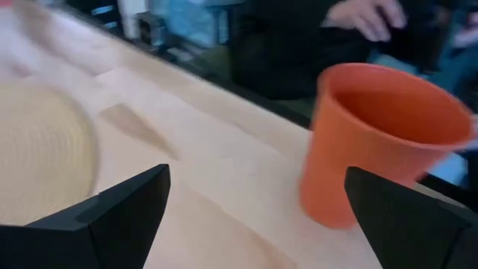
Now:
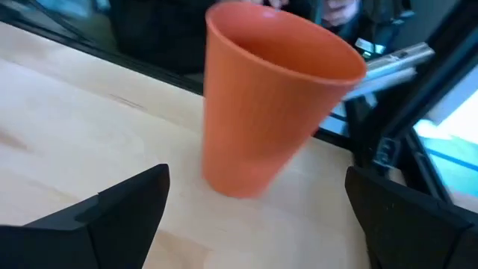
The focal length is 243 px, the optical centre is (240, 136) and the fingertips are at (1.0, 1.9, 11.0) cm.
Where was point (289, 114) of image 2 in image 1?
[382, 166]
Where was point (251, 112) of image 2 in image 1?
[348, 159]
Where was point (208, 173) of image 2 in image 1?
[303, 202]
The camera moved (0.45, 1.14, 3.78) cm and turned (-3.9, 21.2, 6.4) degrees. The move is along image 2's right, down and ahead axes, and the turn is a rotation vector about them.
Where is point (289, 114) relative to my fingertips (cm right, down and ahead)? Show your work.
Match in image 1: (382, 166)
Lens distortion: small
Without the rotation = (382, 166) rotated by (3.9, -21.2, -6.4) degrees = (280, 137)
Parallax in y = 137 - 114 = 23 px
Pixels from centre = 137 - 136 = 1 px
Depth = (focal length * move down - pixels from centre * move ahead) / parallax = (243 * 1.14 - 1 * 3.78) / 23 = (277.02 - 3.78) / 23 = 273.24 / 23 = 11.9 cm
Right of the camera = (x - centre x) * depth / focal length = (289 - 240) * 11.9 / 243 = 2.4 cm
Down from the camera = (y - centre y) * depth / focal length = (114 - 136) * 11.9 / 243 = -1.1 cm
From the fingertips = (right, down, depth) - fingertips = (2.4, -1.1, 11.9) - (1.0, 1.9, 11.0) = (1.4, -3.0, 0.9) cm
Between the fingers? no
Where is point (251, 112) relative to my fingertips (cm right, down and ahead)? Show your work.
Match in image 1: (348, 159)
Lens distortion: small
Without the rotation = (348, 159) rotated by (3.9, -21.2, -6.4) degrees = (253, 135)
Parallax in y = 135 - 112 = 23 px
Pixels from centre = 135 - 136 = -1 px
Depth = (focal length * move down - pixels from centre * move ahead) / parallax = (243 * 1.14 - (-1) * 3.78) / 23 = (277.02 - (-3.78)) / 23 = 280.8 / 23 = 12.2 cm
Right of the camera = (x - centre x) * depth / focal length = (251 - 240) * 12.2 / 243 = 0.6 cm
Down from the camera = (y - centre y) * depth / focal length = (112 - 136) * 12.2 / 243 = -1.2 cm
From the fingertips = (right, down, depth) - fingertips = (0.6, -1.2, 12.2) - (1.0, 1.9, 11.0) = (-0.4, -3.1, 1.2) cm
Between the fingers? no
